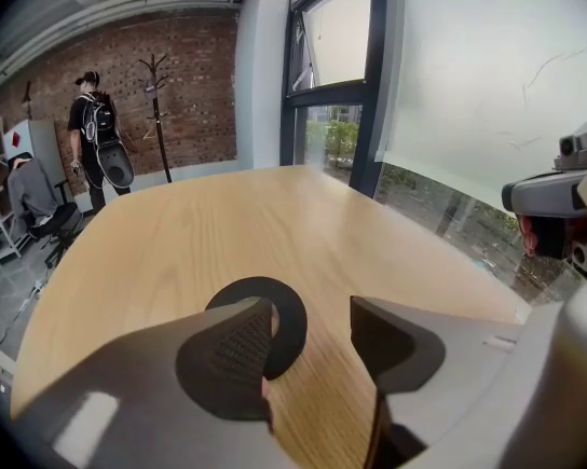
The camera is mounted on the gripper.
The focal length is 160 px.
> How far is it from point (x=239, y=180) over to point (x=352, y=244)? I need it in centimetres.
I get 31.5 cm.
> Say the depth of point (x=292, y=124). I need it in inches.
It's 48.3 in away.
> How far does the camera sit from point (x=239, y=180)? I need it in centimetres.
38.6 cm, roughly.
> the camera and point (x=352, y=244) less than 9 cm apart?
No.
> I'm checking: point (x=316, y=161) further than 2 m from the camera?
No.
